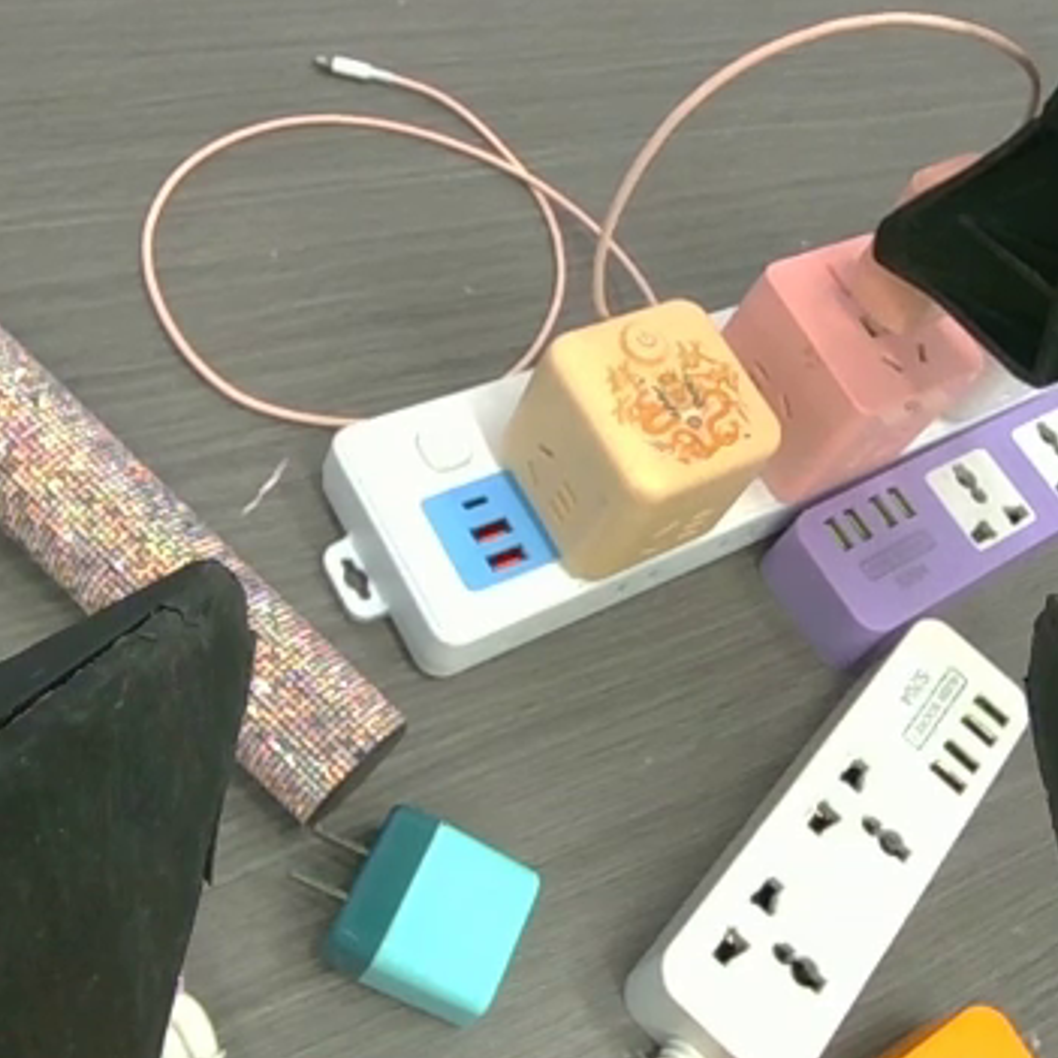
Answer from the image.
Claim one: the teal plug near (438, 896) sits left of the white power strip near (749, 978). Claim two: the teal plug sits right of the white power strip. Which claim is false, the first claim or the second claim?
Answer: the second claim
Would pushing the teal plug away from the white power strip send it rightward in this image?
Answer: no
